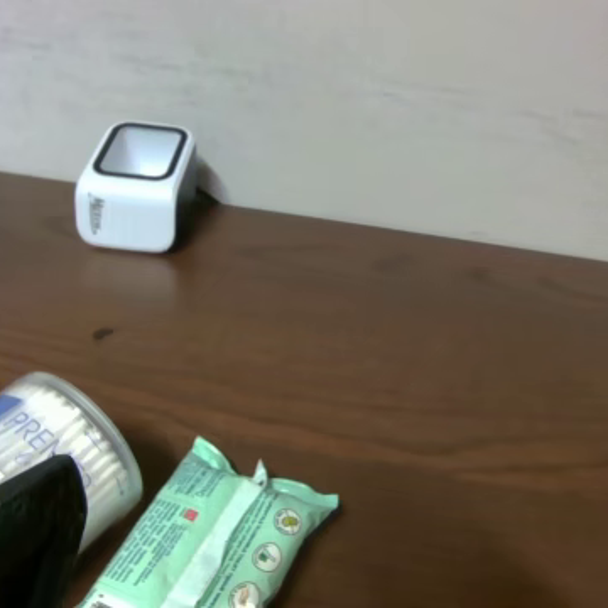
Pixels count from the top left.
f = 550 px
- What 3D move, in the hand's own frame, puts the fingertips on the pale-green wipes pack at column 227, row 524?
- Move the gripper 0.056 metres to the left, 0.119 metres down and 0.107 metres forward.
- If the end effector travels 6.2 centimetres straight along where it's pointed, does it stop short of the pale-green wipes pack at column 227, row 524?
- Yes
